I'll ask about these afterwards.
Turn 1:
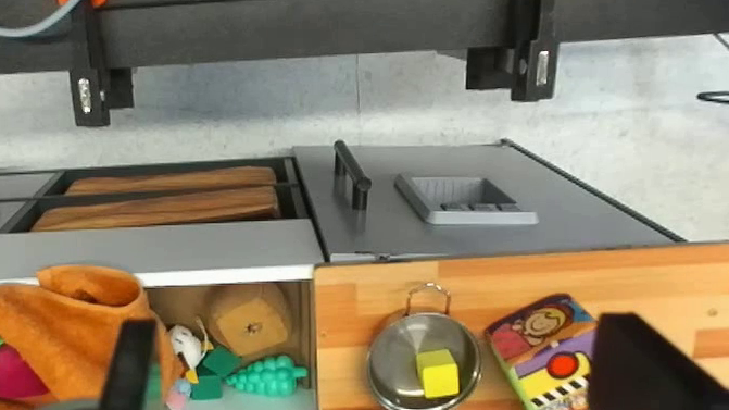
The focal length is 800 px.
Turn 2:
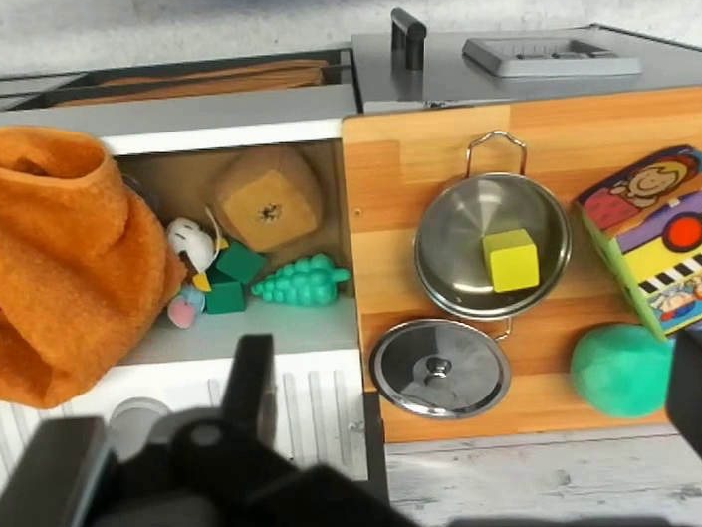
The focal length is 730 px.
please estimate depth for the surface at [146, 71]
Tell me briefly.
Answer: The surface at [146, 71] is at a depth of 102.6 centimetres.
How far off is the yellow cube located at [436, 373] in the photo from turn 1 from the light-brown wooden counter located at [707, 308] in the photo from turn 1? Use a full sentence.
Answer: distance from the light-brown wooden counter located at [707, 308] in the photo from turn 1 to the yellow cube located at [436, 373] in the photo from turn 1 is roughly 24.2 centimetres
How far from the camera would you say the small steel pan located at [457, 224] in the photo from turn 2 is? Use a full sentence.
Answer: The small steel pan located at [457, 224] in the photo from turn 2 is at a depth of 48.4 centimetres.
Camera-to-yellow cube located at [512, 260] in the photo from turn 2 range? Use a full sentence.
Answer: The yellow cube located at [512, 260] in the photo from turn 2 appears at a camera distance of 46.7 centimetres.
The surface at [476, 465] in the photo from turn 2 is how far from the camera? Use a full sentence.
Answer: Looking through the camera, the surface at [476, 465] in the photo from turn 2 is about 53.0 centimetres away.
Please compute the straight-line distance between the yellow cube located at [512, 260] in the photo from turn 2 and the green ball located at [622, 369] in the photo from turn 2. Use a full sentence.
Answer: A string stretched from the yellow cube located at [512, 260] in the photo from turn 2 to the green ball located at [622, 369] in the photo from turn 2 would measure 9.9 centimetres.
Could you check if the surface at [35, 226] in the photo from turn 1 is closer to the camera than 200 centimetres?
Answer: Yes.
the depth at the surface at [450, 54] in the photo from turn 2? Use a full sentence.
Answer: The depth of the surface at [450, 54] in the photo from turn 2 is 74.4 centimetres.
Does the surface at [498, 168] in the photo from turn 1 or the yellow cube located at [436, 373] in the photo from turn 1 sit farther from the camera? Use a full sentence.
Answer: Given the surface at [498, 168] in the photo from turn 1 and the yellow cube located at [436, 373] in the photo from turn 1, the farther one from the lens is the surface at [498, 168] in the photo from turn 1.
